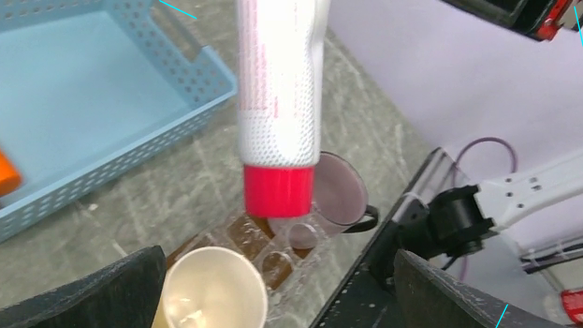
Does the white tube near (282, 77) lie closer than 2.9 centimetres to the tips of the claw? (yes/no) no
